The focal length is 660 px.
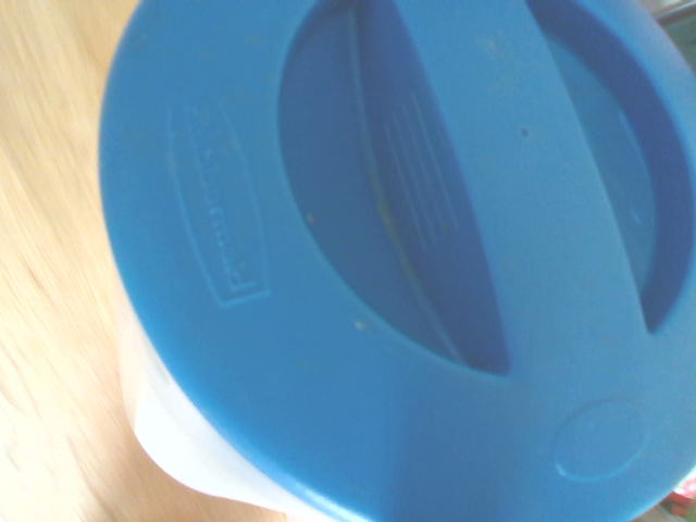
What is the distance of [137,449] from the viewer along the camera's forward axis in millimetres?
457

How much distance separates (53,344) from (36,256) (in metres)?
0.059

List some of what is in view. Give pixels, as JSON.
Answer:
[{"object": "blue lid", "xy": [413, 251]}]

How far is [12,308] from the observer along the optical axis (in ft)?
1.288

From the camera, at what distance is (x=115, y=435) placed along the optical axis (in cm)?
44.6

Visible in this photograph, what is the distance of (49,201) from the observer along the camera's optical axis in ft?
1.236

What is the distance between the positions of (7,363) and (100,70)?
0.187 m

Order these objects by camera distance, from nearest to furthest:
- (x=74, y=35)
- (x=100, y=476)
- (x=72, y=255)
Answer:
(x=74, y=35)
(x=72, y=255)
(x=100, y=476)

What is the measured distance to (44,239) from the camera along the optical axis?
38.5cm

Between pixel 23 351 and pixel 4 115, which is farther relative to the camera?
pixel 23 351

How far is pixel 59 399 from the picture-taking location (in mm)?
422

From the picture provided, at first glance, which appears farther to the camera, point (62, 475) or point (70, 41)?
point (62, 475)

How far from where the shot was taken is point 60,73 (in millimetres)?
349

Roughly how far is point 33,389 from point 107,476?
85 mm

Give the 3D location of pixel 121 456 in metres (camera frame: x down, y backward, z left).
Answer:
(0.137, -0.453, 0.155)

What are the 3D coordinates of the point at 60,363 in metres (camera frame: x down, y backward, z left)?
(0.068, -0.415, 0.180)

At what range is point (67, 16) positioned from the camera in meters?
0.338

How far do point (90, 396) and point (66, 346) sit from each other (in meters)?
0.039
